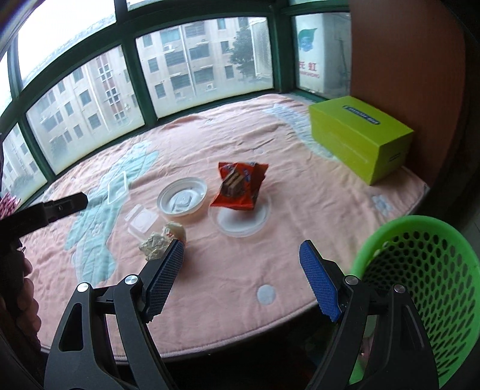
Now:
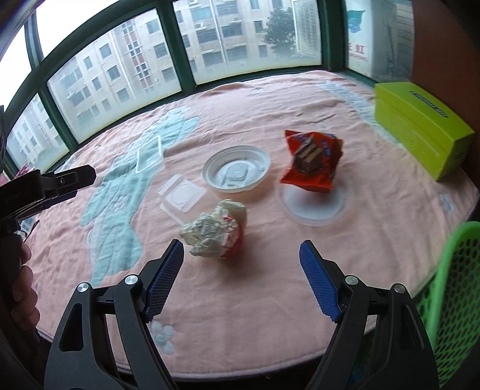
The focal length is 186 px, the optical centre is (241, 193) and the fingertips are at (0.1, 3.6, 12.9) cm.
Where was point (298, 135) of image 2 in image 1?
[227, 166]
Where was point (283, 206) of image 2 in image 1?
[214, 224]
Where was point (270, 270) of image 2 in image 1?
[204, 271]
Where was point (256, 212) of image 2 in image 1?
[196, 230]
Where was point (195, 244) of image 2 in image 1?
[149, 254]
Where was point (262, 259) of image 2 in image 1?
[198, 264]
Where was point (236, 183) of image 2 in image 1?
[182, 208]
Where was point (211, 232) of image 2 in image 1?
[158, 244]
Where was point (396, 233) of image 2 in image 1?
[316, 237]
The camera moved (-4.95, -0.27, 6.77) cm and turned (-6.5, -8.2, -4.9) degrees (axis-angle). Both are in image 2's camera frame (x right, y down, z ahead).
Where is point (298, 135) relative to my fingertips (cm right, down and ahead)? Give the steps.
Match in image 1: (227, 166)
Lens distortion: too large to triangulate
Estimated depth: about 22.5 cm
Right of the camera: about 7.5 cm
Down from the camera: about -7.6 cm
Offset = (right, down, depth) - fingertips = (7.5, -7.6, 22.5) - (0.1, 3.6, 12.9) = (7.4, -11.2, 9.6) cm
Between the fingers? no
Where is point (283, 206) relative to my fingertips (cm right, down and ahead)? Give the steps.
Match in image 1: (214, 224)
Lens distortion: small
With the camera's turn undone = (214, 224) rotated by (6.5, 8.2, 4.9) degrees = (239, 201)
Shift in x = 239 - 283 = -44 px
Pixels from centre = 239 - 241 = -2 px
Depth = (focal length * move right - pixels from centre * move ahead) / shift = (186 * (-4.95) - (-2) * 6.77) / (-44) = (-920.7 - (-13.54)) / (-44) = -907.16 / (-44) = 20.6 cm
Right of the camera = (x - centre x) * depth / focal length = (283 - 241) * 20.6 / 186 = 4.7 cm
Down from the camera = (y - centre y) * depth / focal length = (206 - 193) * 20.6 / 186 = 1.4 cm
Offset = (right, down, depth) - fingertips = (4.7, 1.4, 20.6) - (0.1, 3.6, 12.9) = (4.6, -2.2, 7.7) cm
Between the fingers? no
